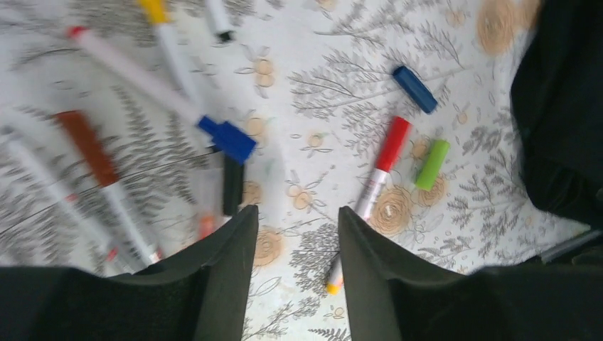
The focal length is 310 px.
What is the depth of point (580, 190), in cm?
27.2
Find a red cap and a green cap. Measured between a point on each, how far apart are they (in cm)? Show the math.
Red cap: pixel (400, 126), depth ≈ 22.3 cm
Green cap: pixel (428, 175), depth ≈ 23.9 cm
Offset across the image ≈ 4.5 cm
Depth offset = 23.9 - 22.3 = 1.6 cm
Total distance = √(offset across the image² + depth offset²) = √(4.5² + 1.6²) = 4.8 cm
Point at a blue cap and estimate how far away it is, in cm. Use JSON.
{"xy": [404, 77], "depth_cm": 21.2}
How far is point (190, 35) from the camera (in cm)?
16.8
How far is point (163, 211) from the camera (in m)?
0.182
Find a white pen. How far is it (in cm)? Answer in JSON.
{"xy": [114, 250], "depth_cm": 17.2}
